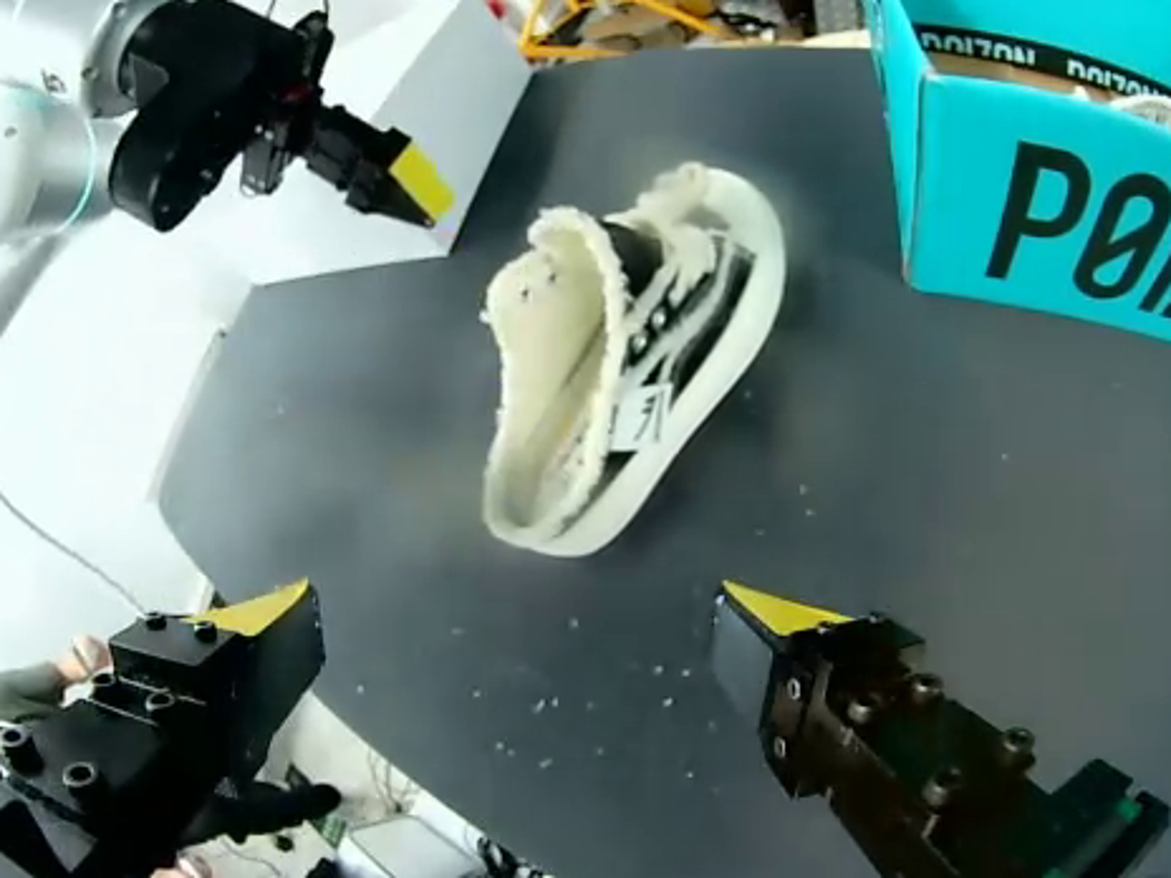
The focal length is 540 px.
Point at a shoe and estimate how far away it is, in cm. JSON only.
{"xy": [632, 314], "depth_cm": 23.8}
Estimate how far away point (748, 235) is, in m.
0.27
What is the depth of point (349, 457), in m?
0.44
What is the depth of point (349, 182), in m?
0.24
